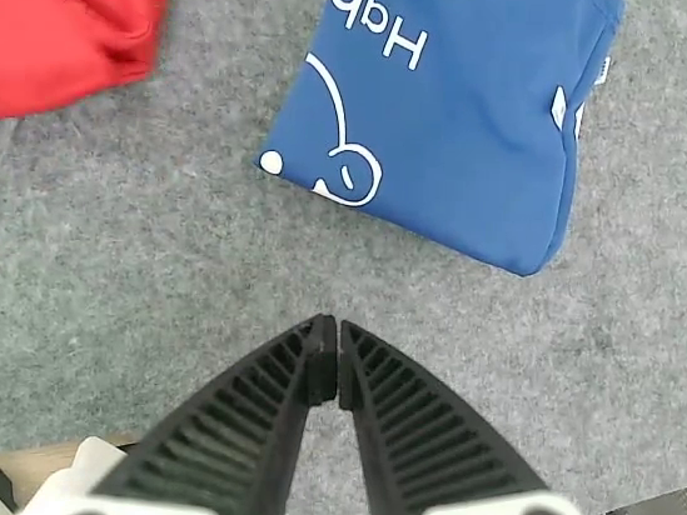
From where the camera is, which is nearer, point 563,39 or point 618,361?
point 563,39

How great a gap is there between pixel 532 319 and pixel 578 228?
6.2 centimetres

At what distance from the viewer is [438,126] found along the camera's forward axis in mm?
254

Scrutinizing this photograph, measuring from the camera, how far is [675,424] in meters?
0.350

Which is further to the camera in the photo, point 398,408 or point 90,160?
point 90,160

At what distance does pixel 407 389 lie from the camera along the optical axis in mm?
109

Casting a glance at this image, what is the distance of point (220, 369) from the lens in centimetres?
26.4

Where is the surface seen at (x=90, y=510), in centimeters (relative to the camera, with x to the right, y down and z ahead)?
(-3.2, 3.2, 7.5)

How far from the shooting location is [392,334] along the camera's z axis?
29.1cm

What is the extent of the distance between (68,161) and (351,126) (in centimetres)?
12.0

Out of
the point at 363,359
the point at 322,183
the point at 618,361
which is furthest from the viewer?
the point at 618,361

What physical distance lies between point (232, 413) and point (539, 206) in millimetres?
203

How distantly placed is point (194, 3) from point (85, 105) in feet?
0.220

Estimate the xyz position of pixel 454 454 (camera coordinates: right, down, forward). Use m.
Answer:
(0.018, 0.031, 0.090)

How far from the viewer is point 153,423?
0.255 metres

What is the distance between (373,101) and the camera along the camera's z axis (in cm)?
24.7

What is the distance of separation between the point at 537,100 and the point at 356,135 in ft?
0.298

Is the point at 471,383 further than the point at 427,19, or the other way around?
the point at 471,383

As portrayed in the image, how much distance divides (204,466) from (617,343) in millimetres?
313

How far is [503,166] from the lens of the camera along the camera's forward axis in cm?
25.8

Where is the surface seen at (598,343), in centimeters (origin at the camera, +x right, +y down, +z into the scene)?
(15.3, 5.1, 33.2)

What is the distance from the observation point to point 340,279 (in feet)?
0.925

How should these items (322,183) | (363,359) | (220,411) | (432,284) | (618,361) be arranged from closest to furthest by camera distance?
(220,411), (363,359), (322,183), (432,284), (618,361)
